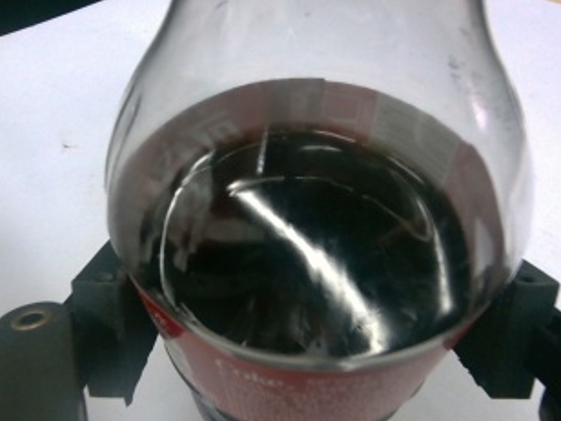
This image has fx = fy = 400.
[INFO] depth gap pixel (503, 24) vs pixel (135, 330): 27.9 cm
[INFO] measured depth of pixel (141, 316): 8.0 cm
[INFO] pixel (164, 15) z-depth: 38.6 cm
